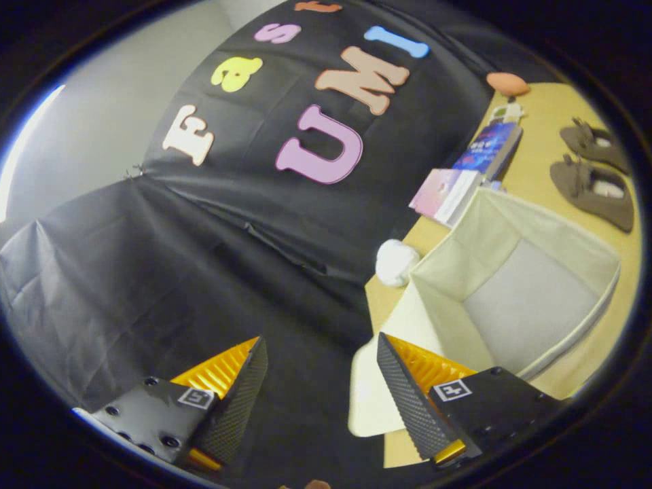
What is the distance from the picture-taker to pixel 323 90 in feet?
2.248

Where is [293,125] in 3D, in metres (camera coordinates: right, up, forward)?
(-0.125, 0.547, 0.764)

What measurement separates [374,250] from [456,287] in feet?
2.089

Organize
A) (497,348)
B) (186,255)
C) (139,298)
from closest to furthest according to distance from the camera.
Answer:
(497,348), (139,298), (186,255)

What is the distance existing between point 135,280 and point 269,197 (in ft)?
2.142

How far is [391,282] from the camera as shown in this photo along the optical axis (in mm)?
642

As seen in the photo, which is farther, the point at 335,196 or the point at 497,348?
the point at 335,196

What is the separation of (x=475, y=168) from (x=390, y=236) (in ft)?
1.792

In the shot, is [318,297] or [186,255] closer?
[186,255]

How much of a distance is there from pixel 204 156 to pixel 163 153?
0.281m

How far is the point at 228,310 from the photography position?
2.039ft

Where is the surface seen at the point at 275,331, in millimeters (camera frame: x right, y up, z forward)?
(-158, -311, 633)

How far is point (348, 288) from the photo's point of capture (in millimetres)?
1008

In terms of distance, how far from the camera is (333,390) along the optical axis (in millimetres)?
521

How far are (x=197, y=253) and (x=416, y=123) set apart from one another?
3.401 ft

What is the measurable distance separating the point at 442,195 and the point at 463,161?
18.0 centimetres

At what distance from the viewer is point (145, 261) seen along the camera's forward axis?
0.575 m

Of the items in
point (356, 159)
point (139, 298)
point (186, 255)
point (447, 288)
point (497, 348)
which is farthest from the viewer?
point (356, 159)

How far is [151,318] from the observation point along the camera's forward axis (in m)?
0.454

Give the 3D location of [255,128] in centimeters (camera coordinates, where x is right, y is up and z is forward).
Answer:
(-28.6, 55.3, 77.2)

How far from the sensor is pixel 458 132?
0.715 metres

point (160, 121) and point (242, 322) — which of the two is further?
point (160, 121)

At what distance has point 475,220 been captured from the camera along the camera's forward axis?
29.0cm
